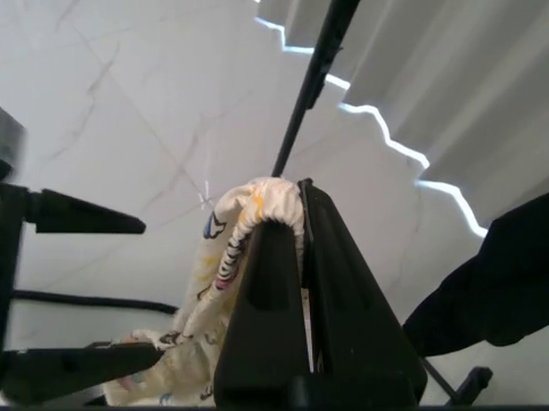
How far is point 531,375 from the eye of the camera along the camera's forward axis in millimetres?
1019

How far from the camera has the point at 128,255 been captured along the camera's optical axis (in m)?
0.929

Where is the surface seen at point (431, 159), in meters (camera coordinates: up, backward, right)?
(0.162, -1.298, 0.549)

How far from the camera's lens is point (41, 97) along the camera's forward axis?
1089 millimetres

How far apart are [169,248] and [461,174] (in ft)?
3.239

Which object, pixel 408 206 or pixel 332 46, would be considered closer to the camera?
pixel 332 46

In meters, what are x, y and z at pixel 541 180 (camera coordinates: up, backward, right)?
(0.073, -1.097, 0.790)

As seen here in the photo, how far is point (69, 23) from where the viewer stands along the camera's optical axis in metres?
1.263

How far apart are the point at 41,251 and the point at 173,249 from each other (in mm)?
315

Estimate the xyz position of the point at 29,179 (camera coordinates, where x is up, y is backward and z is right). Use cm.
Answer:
(6.9, -96.0, -65.8)

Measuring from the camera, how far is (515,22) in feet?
2.955

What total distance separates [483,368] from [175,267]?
0.863 metres

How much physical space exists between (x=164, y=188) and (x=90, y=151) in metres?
0.240

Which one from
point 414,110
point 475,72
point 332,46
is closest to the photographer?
point 332,46

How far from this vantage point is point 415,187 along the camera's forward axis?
4.104ft

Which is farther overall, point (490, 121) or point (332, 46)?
point (490, 121)

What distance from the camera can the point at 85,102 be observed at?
1115 millimetres

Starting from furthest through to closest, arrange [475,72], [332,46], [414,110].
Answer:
1. [414,110]
2. [475,72]
3. [332,46]

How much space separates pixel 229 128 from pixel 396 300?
72.9 centimetres

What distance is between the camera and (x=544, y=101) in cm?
96.0

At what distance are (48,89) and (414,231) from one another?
1.221 metres

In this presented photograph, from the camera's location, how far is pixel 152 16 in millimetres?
1360
